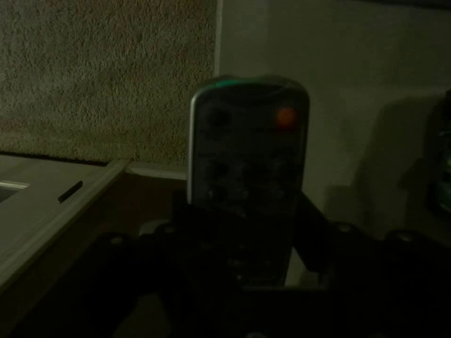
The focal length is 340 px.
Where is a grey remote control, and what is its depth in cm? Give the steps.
Position in the image: (247, 136)
Edges: (244, 217), (251, 78)
Apparent span = √((251 - 244)² + (217 - 78)²) = 139 px
Physical span ≈ 5.5 cm
Depth = focal length × physical span / apparent span = 340 × 5.5 / 139 = 13.5 cm
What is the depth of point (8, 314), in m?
0.468
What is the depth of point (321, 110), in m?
0.194
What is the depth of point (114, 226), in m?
0.700
